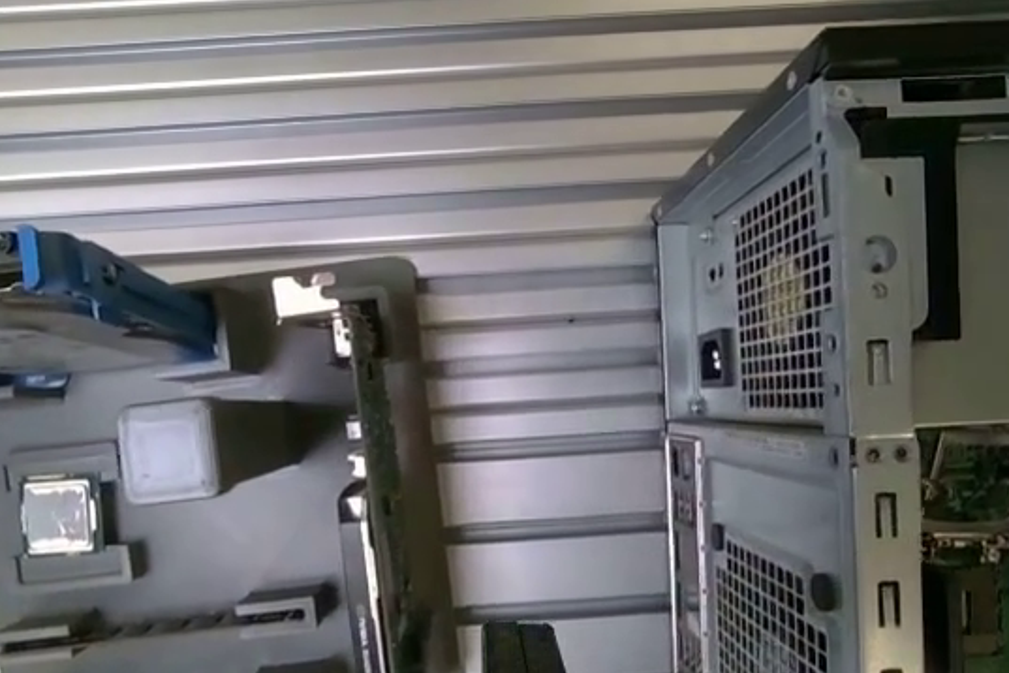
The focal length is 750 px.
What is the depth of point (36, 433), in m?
0.35
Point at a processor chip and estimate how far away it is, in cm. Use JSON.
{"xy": [59, 514], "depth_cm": 33.6}
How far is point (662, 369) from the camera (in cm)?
35.1
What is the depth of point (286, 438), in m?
0.33
